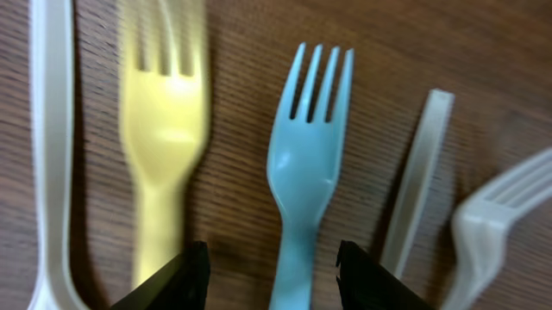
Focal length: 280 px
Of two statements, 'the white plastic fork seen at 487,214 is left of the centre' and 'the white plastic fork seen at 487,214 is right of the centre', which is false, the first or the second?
the first

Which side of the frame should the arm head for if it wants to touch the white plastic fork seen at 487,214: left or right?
right

